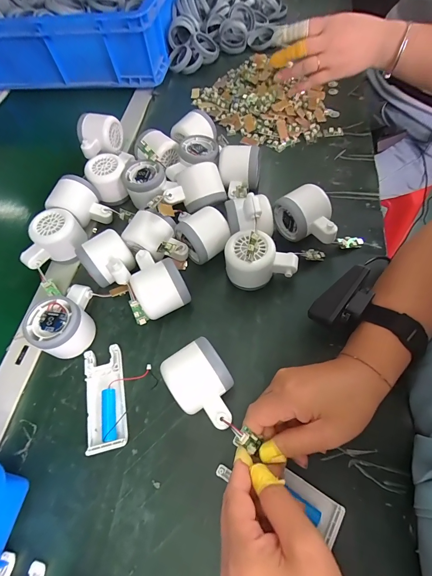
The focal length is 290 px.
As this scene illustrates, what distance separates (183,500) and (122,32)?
2.273 feet

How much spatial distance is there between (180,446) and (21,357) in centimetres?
21.7

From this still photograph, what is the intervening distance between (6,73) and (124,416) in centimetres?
72.3

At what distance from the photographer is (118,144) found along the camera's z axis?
1.640 ft

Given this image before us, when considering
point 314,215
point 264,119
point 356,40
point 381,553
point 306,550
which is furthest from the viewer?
point 264,119

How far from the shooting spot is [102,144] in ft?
1.56

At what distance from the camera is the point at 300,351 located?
1.086 feet

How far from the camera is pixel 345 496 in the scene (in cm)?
25.9

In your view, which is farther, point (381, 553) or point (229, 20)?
point (229, 20)

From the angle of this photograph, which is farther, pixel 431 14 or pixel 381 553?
pixel 431 14

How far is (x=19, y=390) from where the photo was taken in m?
0.33

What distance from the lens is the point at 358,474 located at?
0.874 ft

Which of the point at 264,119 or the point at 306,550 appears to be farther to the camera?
the point at 264,119

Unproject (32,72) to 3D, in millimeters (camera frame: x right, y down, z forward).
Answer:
(-369, -434, 590)

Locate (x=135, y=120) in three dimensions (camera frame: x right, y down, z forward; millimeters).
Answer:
(-167, -346, 605)

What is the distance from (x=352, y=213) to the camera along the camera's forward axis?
1.345ft

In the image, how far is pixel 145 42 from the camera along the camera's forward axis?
517 millimetres

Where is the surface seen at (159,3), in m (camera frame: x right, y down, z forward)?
(-0.104, -0.526, 0.542)

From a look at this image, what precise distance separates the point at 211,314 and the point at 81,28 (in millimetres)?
565

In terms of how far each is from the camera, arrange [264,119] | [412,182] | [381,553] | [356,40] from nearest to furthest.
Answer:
[381,553], [356,40], [264,119], [412,182]

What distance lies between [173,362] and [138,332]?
0.10 metres

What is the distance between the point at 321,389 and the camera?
0.24m

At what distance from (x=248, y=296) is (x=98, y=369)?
19.4 centimetres
